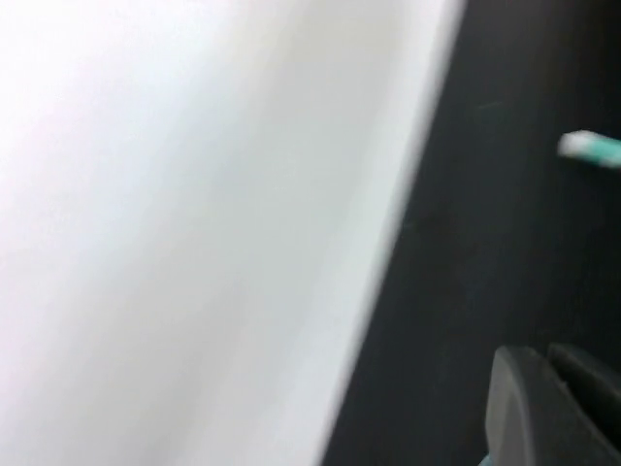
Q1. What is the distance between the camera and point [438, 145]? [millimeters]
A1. Looks like 591mm.

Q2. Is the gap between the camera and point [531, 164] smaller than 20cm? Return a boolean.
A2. false

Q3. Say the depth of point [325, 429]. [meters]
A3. It's 0.510m away.

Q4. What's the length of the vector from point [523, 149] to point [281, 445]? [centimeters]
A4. approx 34.7cm

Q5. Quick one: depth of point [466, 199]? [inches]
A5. 22.1in.

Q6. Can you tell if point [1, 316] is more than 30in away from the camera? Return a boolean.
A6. false

